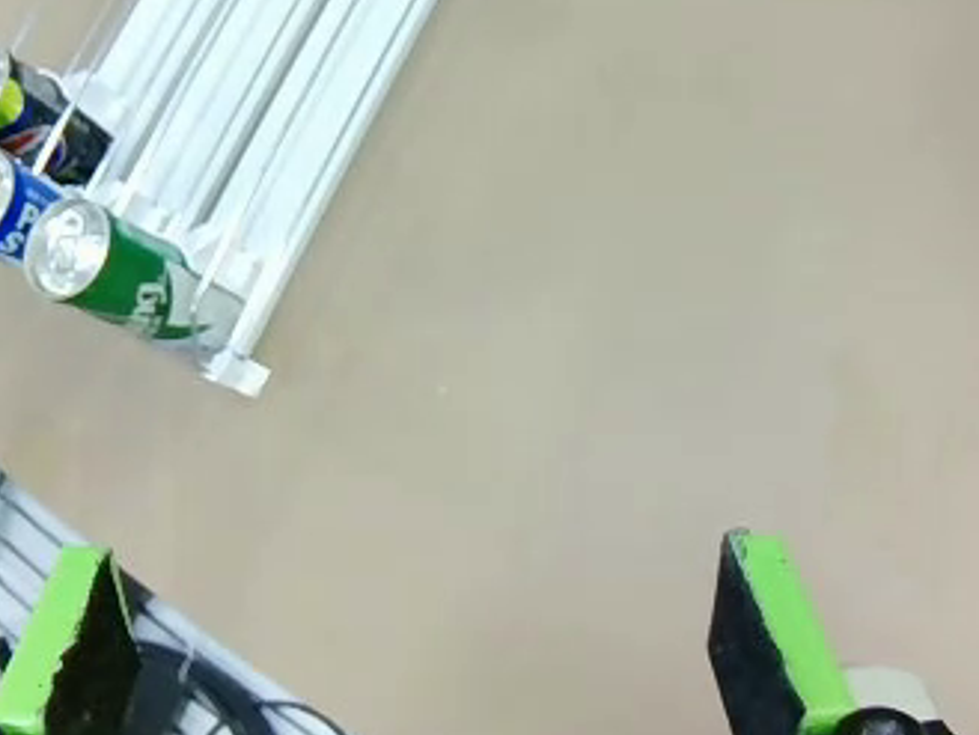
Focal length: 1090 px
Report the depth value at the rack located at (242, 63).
roughly 67.5cm
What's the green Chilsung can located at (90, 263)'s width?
roughly 4.6cm
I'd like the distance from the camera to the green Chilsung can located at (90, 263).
roughly 49.4cm
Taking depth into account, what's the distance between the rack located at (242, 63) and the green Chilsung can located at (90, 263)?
roughly 22.0cm
